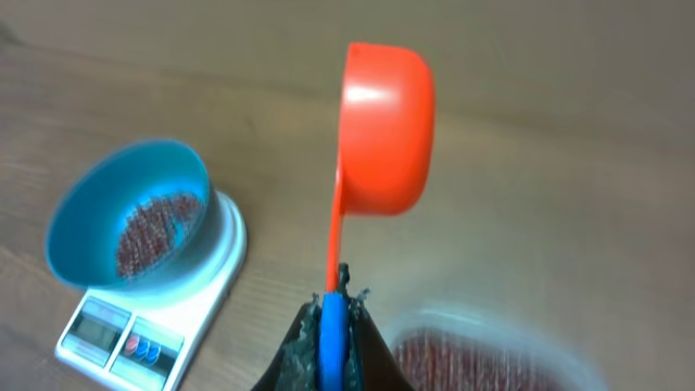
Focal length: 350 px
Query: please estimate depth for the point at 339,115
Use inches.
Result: Roughly 20 in
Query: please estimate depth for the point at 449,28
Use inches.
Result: Roughly 15 in
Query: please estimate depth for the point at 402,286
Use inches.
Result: Roughly 14 in
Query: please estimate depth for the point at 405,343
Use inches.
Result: Roughly 11 in
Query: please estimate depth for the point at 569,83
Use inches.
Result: Roughly 15 in
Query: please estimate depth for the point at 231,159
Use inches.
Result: Roughly 20 in
